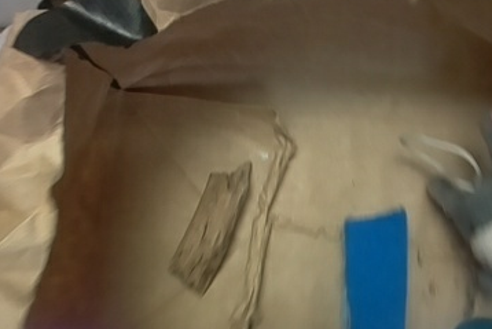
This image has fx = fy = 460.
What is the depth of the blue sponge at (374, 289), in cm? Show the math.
Physical size ~ 2.7 cm
Endpoints: (345, 290), (405, 289)
Apparent size = sqrt((405 - 345)**2 + (290 - 289)**2) = 60 px
Depth = focal length * physical size / apparent size = 460 * 2.7 / 60 = 20.7 cm
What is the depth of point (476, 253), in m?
0.18
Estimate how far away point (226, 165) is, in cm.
23.0
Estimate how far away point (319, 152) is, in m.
0.23
